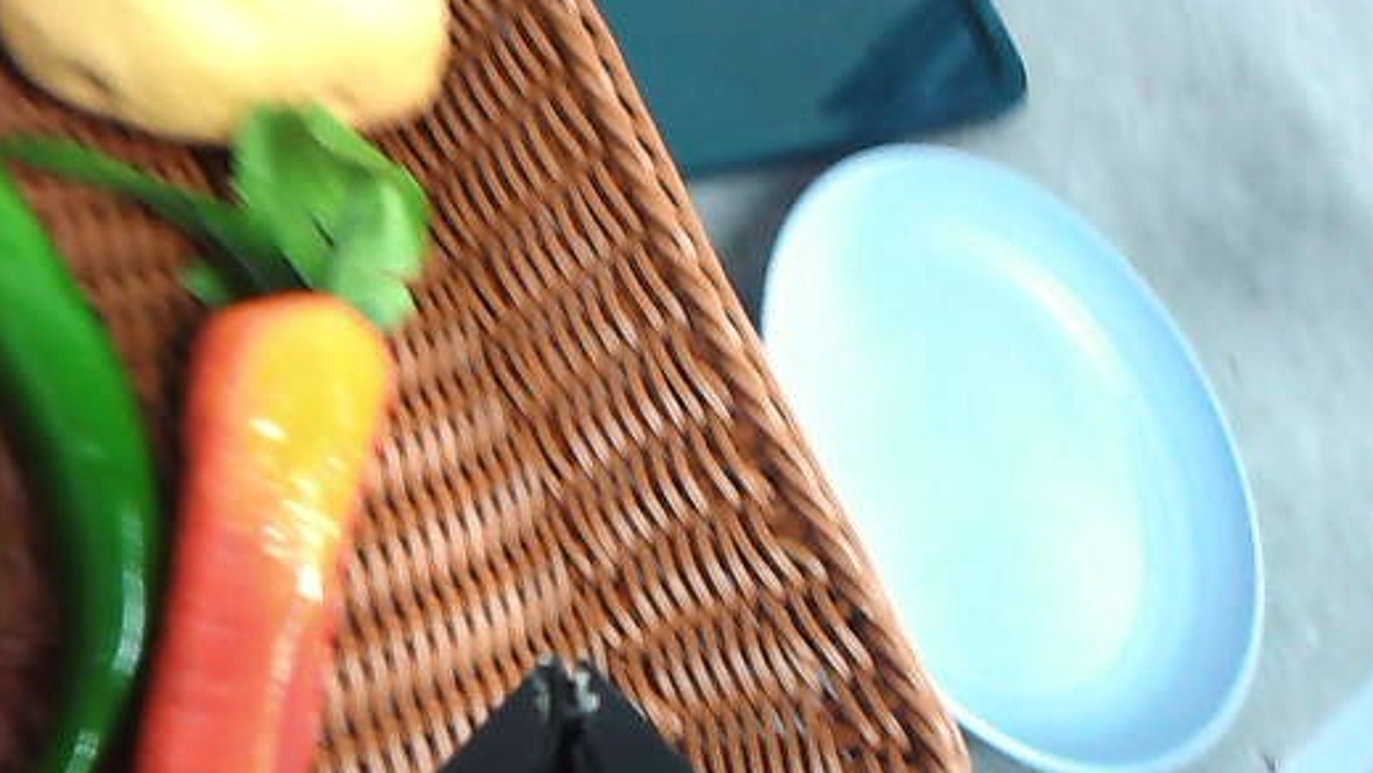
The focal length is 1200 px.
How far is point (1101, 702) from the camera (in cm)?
37.1
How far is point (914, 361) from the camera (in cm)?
38.8
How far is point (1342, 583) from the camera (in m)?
0.461
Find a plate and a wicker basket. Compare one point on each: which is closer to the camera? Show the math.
Plate: at (1006, 406), depth ≈ 40.3 cm
Wicker basket: at (601, 485), depth ≈ 28.1 cm
Comparison: 28.1 < 40.3
Closer to the camera: wicker basket
